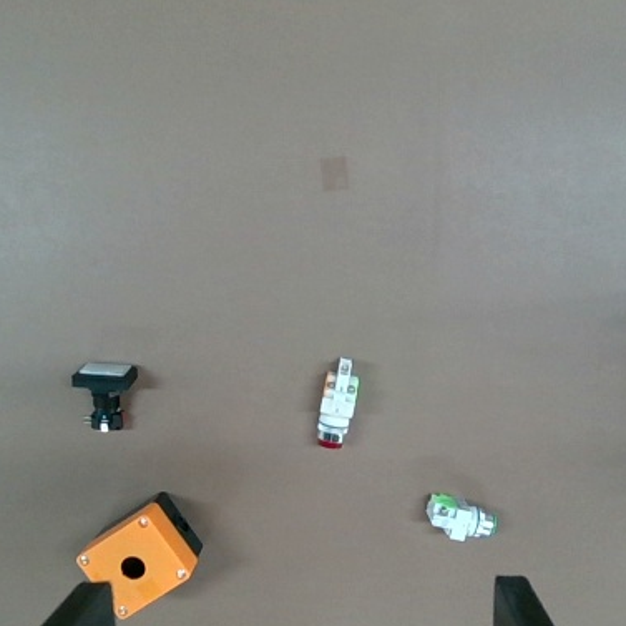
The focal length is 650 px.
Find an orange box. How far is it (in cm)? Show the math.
Position in the image: (146, 555)
Edges: (118, 521), (166, 591)
Size in the image = √((166 − 118)² + (591 − 521)²) = 85 px
Physical size ≈ 7.5 cm
Distance from the camera = focal length × physical size ÷ size in the image = 650 × 7.5 ÷ 85 = 57.4 cm
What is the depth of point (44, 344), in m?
0.604
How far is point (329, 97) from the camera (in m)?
0.580
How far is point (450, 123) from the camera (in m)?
0.586
